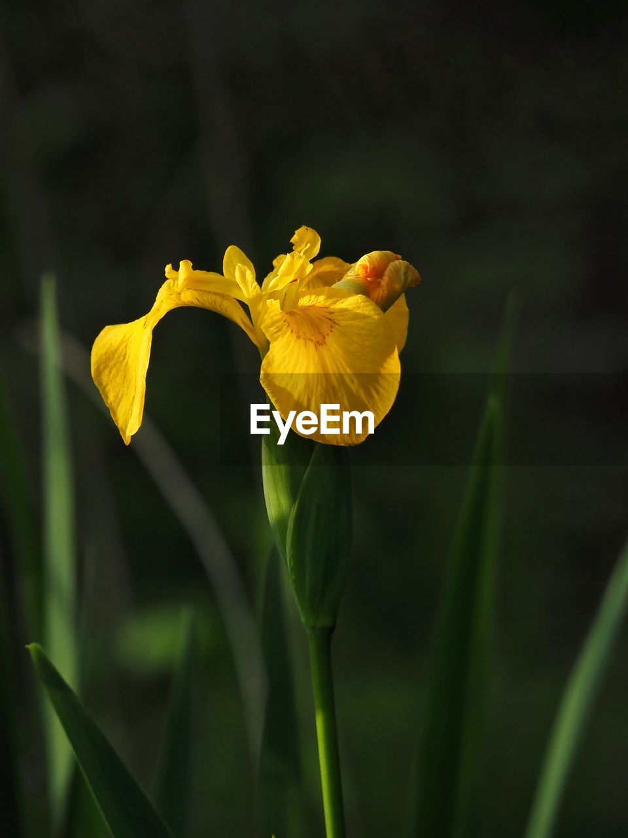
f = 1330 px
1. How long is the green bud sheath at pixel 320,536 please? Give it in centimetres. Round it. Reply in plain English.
About 5 centimetres.
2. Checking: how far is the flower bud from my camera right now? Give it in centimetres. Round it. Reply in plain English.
About 35 centimetres from the camera.
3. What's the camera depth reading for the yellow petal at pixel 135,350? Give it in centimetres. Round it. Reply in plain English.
36 centimetres from the camera.
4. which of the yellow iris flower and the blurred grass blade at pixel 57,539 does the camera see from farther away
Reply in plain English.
I'd go with the blurred grass blade.
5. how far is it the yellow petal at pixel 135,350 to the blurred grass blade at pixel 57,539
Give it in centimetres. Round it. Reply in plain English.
Close to 13 centimetres.
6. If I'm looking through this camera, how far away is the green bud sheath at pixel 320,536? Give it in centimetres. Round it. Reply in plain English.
Approximately 34 centimetres.
